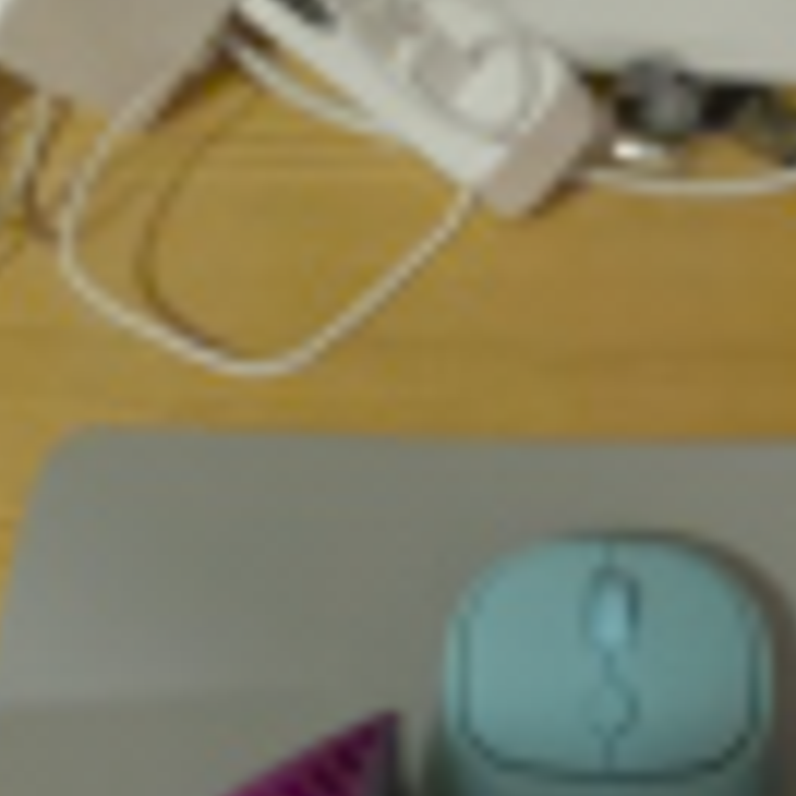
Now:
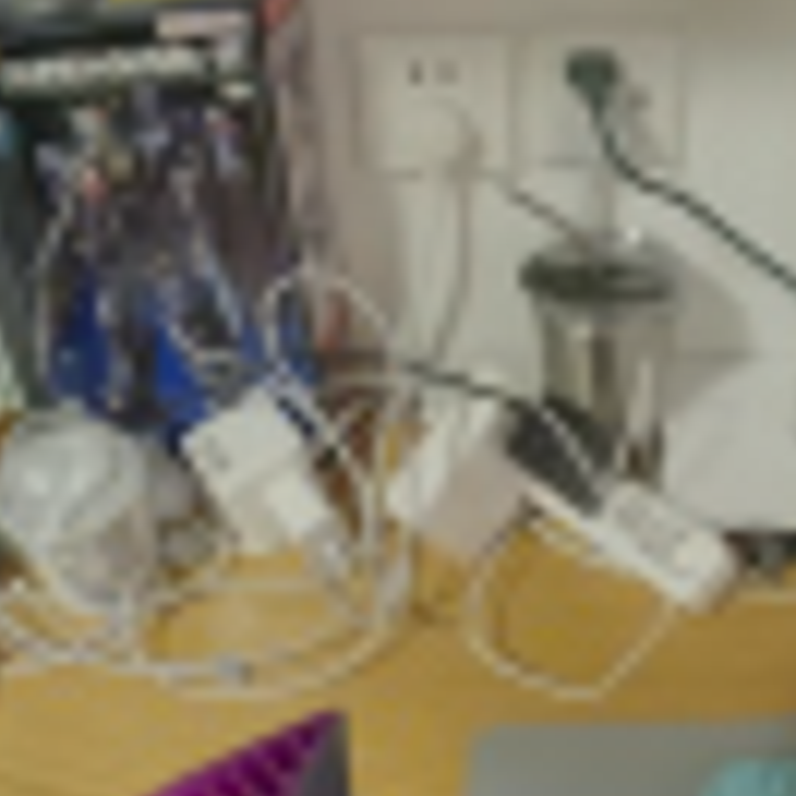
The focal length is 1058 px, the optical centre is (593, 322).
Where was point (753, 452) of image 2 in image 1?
out of view
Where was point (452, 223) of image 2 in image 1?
out of view
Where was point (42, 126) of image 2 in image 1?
out of view
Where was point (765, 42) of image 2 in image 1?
out of view
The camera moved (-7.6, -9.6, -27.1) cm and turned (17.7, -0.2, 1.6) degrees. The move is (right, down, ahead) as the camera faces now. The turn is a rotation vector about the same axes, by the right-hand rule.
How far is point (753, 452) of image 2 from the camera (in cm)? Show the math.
In image 1: out of view, so can't triangulate
Depth by eye ≈ 62.1 cm
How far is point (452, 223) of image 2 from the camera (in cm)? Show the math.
In image 1: out of view, so can't triangulate
Depth by eye ≈ 63.8 cm
